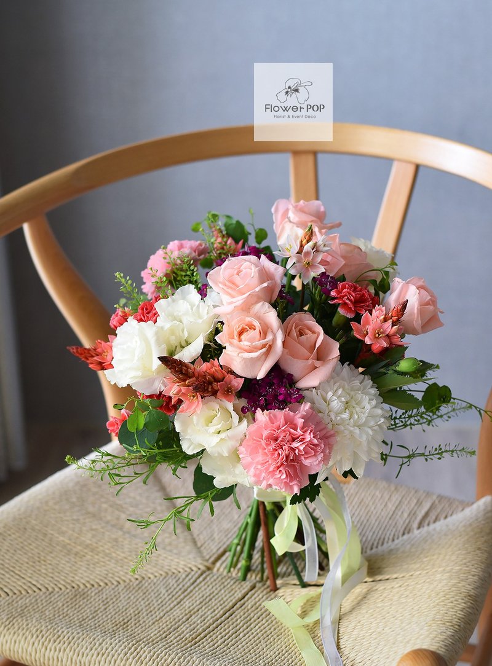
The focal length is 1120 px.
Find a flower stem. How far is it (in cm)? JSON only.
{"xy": [267, 547], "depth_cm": 104.1}
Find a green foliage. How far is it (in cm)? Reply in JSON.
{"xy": [174, 520], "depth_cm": 87.9}
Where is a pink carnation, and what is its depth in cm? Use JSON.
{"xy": [286, 447], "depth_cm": 83.3}
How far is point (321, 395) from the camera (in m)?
0.869
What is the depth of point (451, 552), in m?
1.040
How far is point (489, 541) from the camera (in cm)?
105.9
